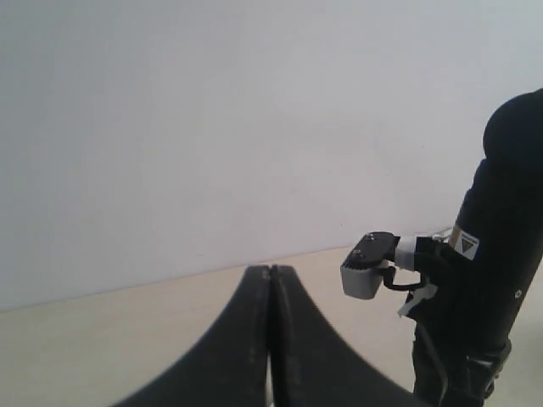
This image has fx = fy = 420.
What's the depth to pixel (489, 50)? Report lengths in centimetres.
Approximately 64.7cm.
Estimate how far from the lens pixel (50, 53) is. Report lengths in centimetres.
Approximately 55.0cm.
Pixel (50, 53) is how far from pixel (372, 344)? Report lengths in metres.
Approximately 0.551m.
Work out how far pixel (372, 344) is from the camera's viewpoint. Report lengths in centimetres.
Approximately 51.3cm.
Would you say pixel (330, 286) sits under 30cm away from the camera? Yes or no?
No.
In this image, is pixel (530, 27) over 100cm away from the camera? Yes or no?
No.
